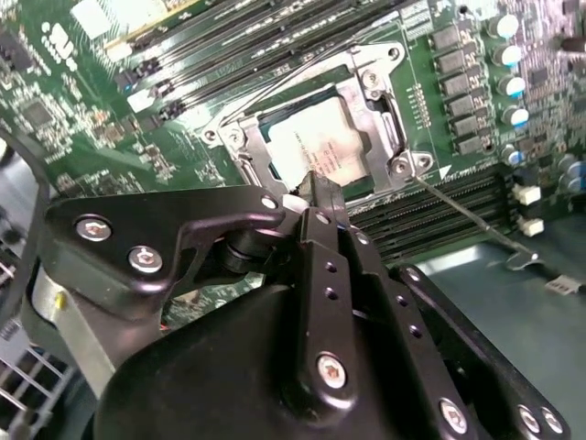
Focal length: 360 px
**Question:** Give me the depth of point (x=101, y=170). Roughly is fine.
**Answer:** That's 0.20 meters.

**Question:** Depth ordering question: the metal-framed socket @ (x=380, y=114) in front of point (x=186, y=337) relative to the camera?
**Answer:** No.

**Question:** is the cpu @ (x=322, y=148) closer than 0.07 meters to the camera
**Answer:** No.

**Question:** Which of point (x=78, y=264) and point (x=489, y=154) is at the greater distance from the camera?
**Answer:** Point (x=489, y=154).

